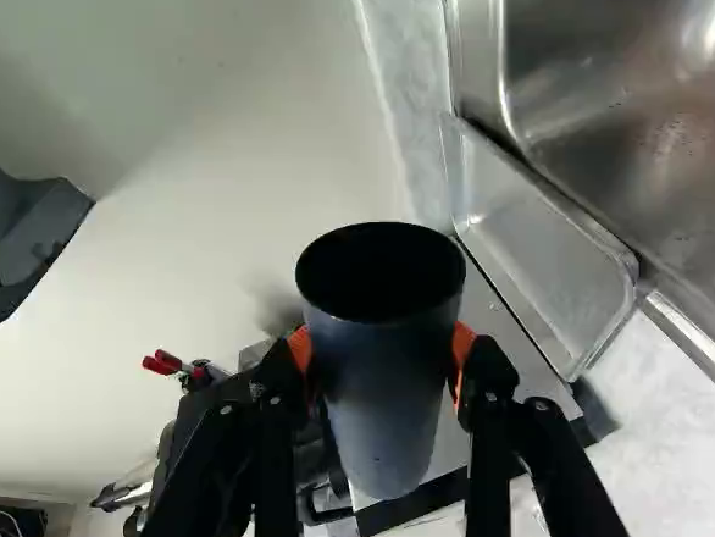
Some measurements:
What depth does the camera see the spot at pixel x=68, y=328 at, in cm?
58.6 cm.
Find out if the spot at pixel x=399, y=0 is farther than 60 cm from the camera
Nope.
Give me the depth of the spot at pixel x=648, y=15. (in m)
0.246 m.
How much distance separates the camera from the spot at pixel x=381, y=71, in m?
0.377 m.
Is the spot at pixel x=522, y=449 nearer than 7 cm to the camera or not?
Nope.
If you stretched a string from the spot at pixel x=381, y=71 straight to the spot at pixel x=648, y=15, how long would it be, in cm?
27.6 cm.
